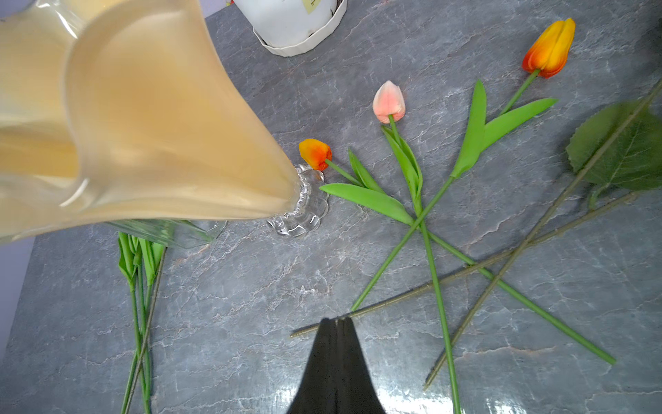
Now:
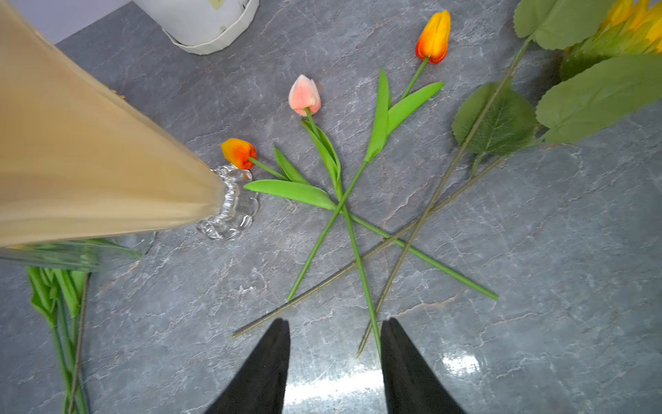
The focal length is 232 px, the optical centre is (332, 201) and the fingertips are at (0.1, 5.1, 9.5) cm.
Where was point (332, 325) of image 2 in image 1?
[397, 347]
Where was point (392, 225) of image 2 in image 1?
[477, 251]
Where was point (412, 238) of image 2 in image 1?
[504, 270]
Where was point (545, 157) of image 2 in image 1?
out of view
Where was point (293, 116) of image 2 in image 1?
[372, 122]
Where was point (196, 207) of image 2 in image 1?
[278, 202]
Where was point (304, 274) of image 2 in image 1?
[371, 287]
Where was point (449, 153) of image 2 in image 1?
[556, 179]
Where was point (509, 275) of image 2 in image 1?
[632, 337]
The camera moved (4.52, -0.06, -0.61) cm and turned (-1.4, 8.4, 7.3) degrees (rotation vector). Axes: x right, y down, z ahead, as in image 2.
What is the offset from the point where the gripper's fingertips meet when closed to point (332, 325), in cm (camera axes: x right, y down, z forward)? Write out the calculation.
Same point in image 1: (397, 347)
Lens distortion: small
Corrected for the turn = (397, 347) rotated by (1.4, -8.4, -7.3) degrees = (378, 328)
Shift in x = 378 − 332 = 46 px
Pixels from centre = 378 − 332 = 46 px
Depth = (focal length × move right − pixels from centre × move ahead) / shift = (232 × 4.52 − 46 × (-0.61)) / 46 = (1048.64 − (-28.06)) / 46 = 1076.7 / 46 = 23.4 cm
Right of the camera ≈ 0.0 cm
Down from the camera ≈ 11.7 cm
Offset = (right, down, depth) − fingertips = (0.0, 11.7, 23.4) − (0.1, 5.1, 9.5) = (-0.1, 6.6, 13.9) cm
Is that point where the fingertips would close? no
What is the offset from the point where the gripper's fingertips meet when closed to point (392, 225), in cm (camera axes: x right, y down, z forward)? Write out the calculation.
Same point in image 1: (477, 251)
Lens distortion: small
Corrected for the turn = (477, 251) rotated by (1.4, -8.4, -7.3) degrees = (437, 226)
Shift in x = 437 − 392 = 45 px
Pixels from centre = 437 − 332 = 105 px
Depth = (focal length × move right − pixels from centre × move ahead) / shift = (232 × 4.52 − 105 × (-0.61)) / 45 = (1048.64 − (-64.05)) / 45 = 1112.69 / 45 = 24.7 cm
Right of the camera ≈ 6.4 cm
Down from the camera ≈ 2.4 cm
Offset = (right, down, depth) − fingertips = (6.4, 2.4, 24.7) − (0.1, 5.1, 9.5) = (6.3, -2.7, 15.2) cm
Is that point where the fingertips would close? no
